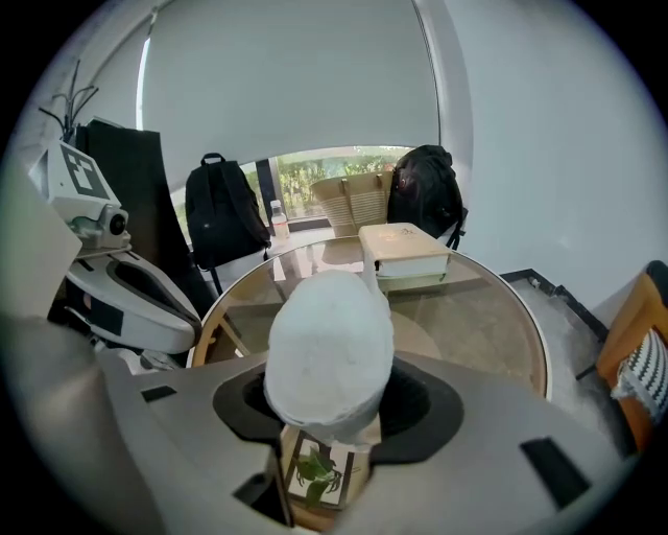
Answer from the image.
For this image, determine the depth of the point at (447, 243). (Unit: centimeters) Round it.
approx. 65 centimeters
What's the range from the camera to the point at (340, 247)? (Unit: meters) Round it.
approx. 0.49 meters
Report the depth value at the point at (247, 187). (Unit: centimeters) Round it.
approx. 65 centimeters
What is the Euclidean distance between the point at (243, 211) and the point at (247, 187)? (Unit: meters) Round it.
approx. 0.14 meters
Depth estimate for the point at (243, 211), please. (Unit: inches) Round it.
approx. 24 inches
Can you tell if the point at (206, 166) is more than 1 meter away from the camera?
nope
